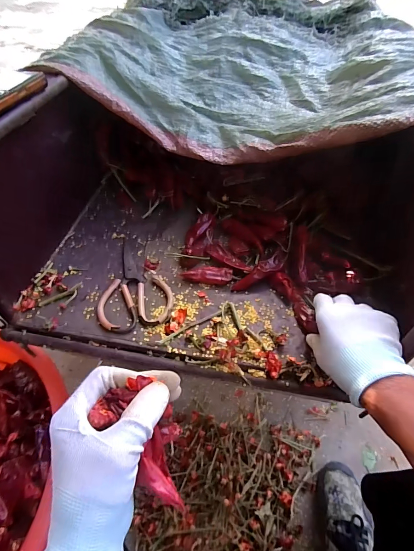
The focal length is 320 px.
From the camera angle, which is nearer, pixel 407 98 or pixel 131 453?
pixel 131 453

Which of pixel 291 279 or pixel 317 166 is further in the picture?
pixel 317 166

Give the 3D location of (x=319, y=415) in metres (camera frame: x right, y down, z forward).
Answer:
(0.272, 0.338, 0.766)

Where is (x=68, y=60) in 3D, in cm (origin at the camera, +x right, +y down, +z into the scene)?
(-23.1, -35.9, 52.9)

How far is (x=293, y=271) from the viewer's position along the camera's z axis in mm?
495

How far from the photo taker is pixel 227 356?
42.2 centimetres

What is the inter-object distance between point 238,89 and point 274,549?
86.7 centimetres

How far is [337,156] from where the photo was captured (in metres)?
0.627

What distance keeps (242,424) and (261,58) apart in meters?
0.781

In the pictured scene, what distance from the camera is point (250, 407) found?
784 millimetres

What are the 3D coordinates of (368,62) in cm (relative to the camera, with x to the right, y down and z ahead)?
(24.6, -32.6, 48.5)

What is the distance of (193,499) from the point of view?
0.641m

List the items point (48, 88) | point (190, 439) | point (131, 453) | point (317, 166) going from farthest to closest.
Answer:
point (190, 439), point (317, 166), point (48, 88), point (131, 453)

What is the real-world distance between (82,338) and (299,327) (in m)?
0.310

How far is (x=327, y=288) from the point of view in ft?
1.607

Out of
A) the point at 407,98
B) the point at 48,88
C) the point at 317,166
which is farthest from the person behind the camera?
the point at 317,166

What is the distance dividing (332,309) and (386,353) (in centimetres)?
7.2

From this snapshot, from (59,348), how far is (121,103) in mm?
399

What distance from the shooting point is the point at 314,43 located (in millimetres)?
633

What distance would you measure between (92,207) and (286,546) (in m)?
0.765

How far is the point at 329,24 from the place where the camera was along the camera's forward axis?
673mm

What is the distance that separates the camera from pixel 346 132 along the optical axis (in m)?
0.411

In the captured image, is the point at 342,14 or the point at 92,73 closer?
the point at 92,73
